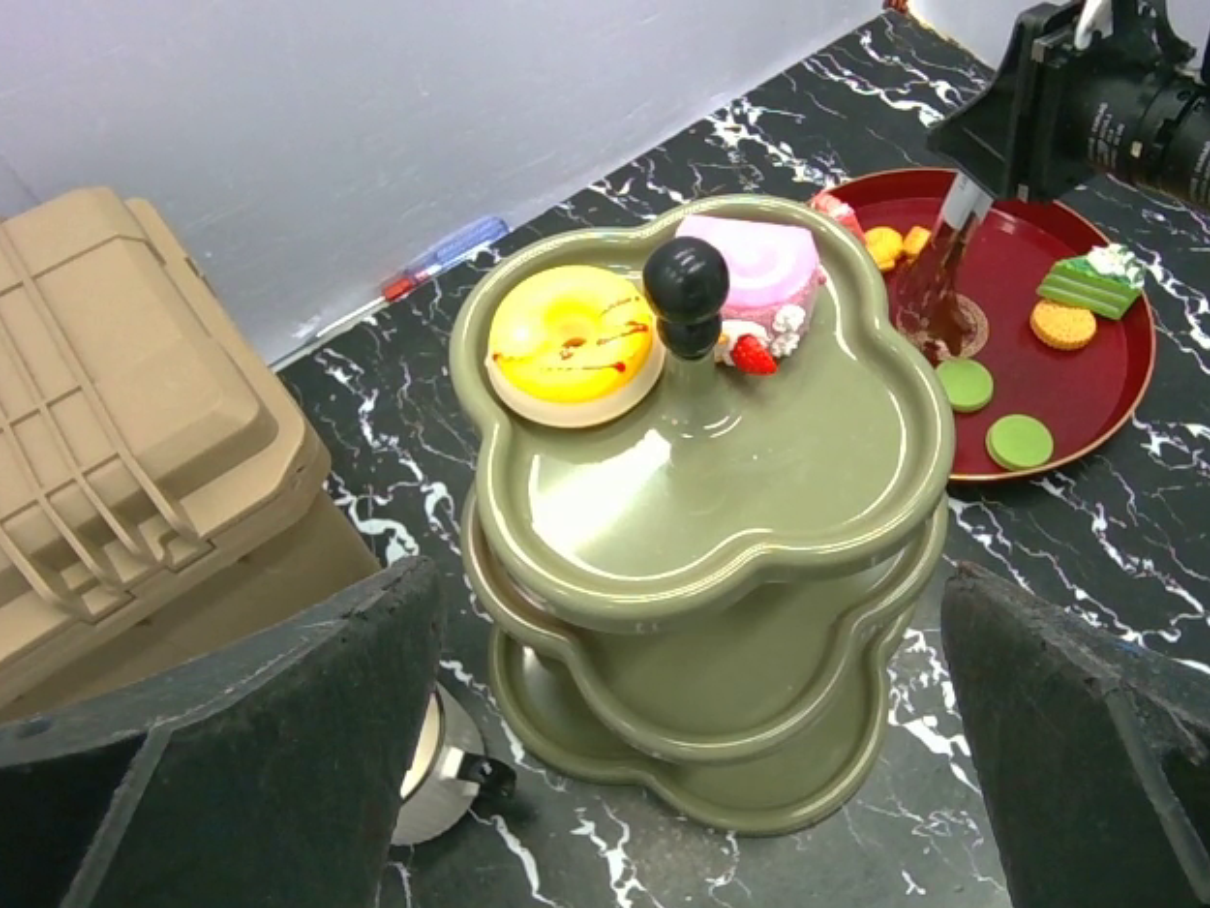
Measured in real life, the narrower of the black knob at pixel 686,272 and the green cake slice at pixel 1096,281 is the black knob.
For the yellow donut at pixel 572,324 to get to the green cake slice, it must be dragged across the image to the right.
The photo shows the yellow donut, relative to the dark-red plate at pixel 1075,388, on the left.
